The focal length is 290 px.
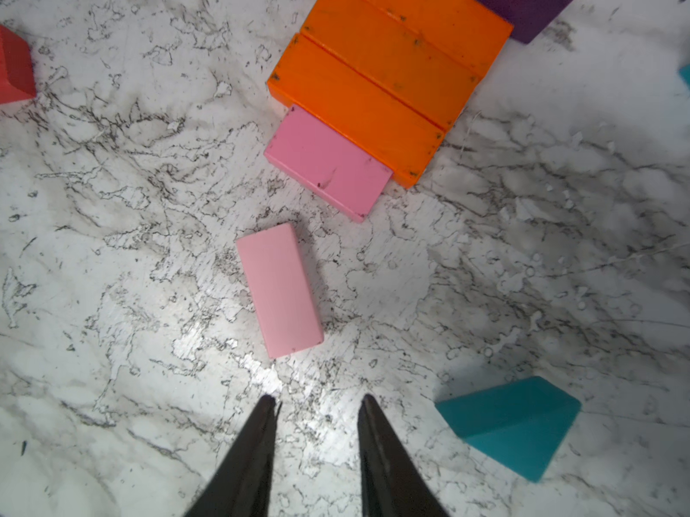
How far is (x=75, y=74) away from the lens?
0.483 ft

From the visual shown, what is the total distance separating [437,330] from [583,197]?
104 millimetres

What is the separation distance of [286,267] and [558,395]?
14.3cm

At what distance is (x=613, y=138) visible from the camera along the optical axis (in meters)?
0.17

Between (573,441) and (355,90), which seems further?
(573,441)

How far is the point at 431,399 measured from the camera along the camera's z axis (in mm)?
166

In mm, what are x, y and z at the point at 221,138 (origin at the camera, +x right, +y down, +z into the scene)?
(-69, -62, 154)

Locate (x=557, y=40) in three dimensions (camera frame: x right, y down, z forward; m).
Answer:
(0.115, -0.111, 0.167)

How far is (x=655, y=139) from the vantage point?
0.17 m

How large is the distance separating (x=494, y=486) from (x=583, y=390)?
0.224ft

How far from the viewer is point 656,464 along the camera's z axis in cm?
17.5

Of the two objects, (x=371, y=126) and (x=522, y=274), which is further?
(x=522, y=274)

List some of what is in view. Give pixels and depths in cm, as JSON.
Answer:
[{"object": "dark pink bar", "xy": [329, 163], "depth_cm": 14.5}, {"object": "teal triangle", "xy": [510, 425], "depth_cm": 13.9}, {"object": "light pink bar", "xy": [278, 290], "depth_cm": 14.5}]

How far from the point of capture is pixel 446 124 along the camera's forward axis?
0.489ft

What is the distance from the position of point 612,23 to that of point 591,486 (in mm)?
235

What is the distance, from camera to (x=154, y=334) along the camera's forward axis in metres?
0.15

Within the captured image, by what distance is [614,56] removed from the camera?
0.17m
